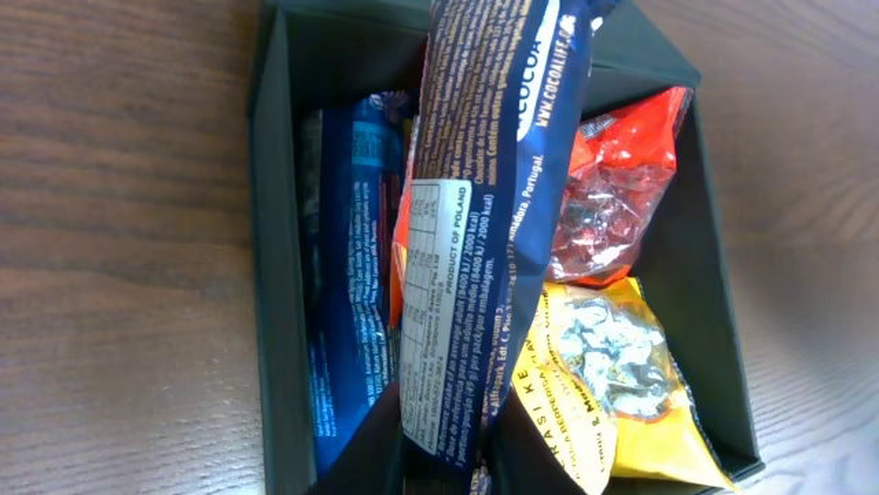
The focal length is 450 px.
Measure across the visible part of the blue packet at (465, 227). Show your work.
Physical size ≈ 2.3 cm
Edges: (410, 214), (550, 247)
Size in pixels = √((550 − 410)² + (247 − 214)²) = 144 px
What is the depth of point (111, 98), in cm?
17.6
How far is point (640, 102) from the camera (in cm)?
21.0
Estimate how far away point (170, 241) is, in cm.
17.8
